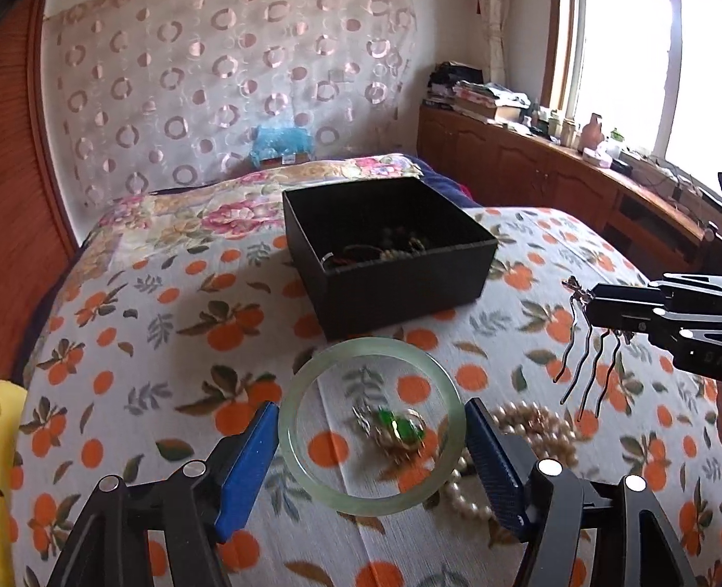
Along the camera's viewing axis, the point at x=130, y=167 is 148.0 cm out.
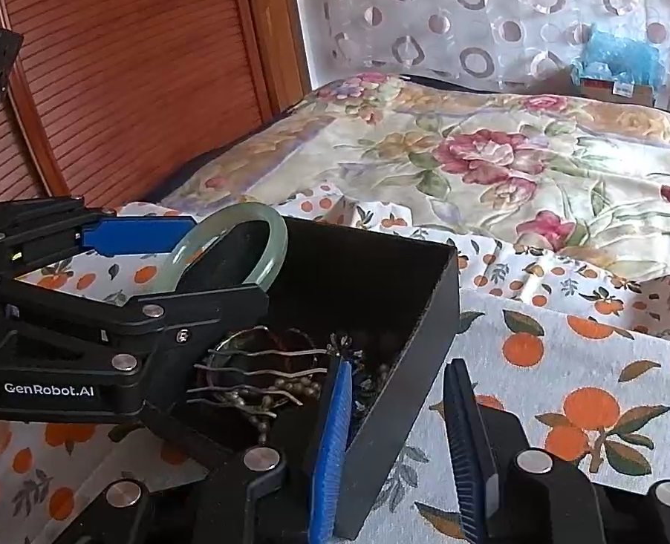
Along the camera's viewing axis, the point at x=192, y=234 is 23.3 cm out.
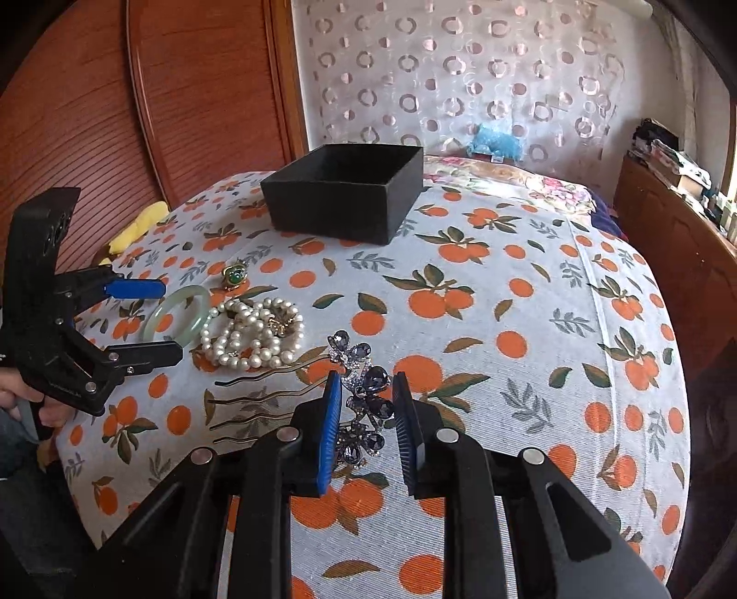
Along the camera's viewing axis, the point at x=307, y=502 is 11.0 cm out.
